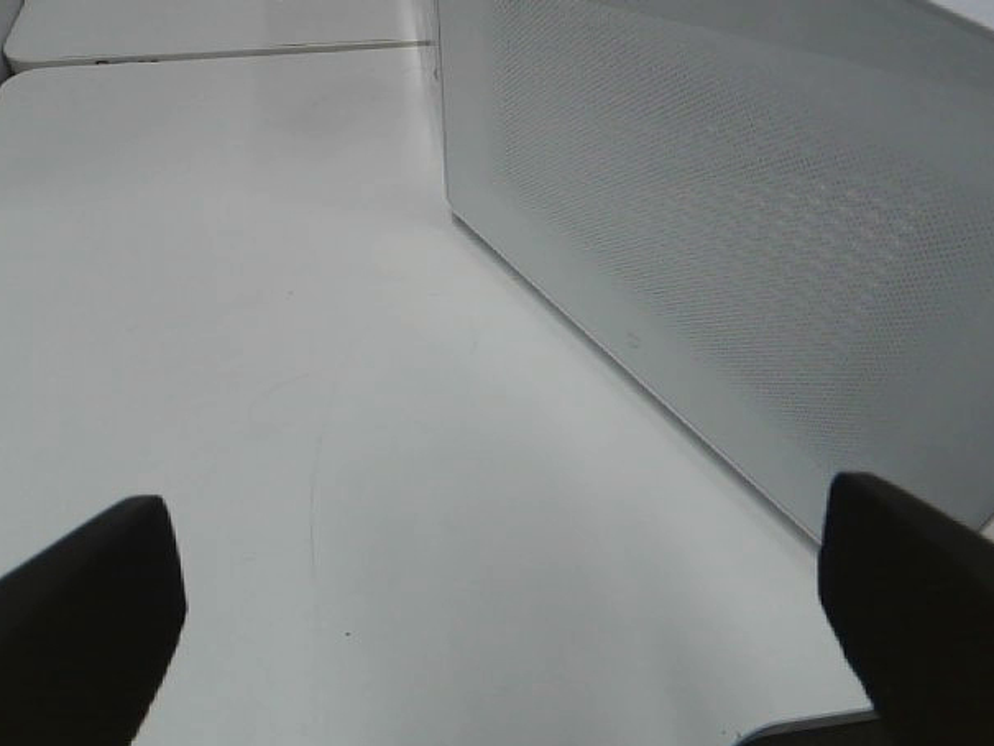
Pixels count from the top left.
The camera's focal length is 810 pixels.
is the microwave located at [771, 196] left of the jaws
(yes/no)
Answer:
no
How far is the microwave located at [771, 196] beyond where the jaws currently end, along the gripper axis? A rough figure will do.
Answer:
about 0.21 metres
